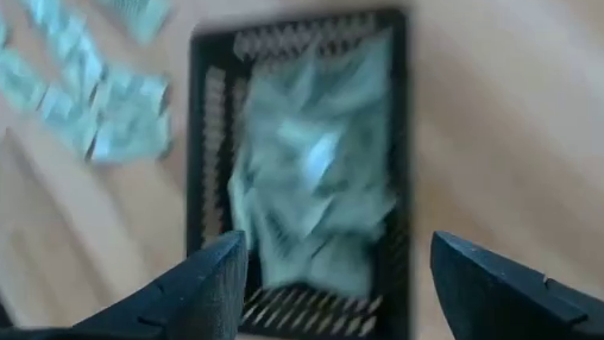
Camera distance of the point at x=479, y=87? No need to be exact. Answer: roughly 21 cm
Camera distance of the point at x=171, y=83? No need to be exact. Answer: roughly 28 cm
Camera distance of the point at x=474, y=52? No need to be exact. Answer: roughly 21 cm
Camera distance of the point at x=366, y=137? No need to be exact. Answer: roughly 21 cm
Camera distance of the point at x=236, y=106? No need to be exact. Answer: roughly 23 cm
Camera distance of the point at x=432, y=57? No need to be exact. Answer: roughly 22 cm
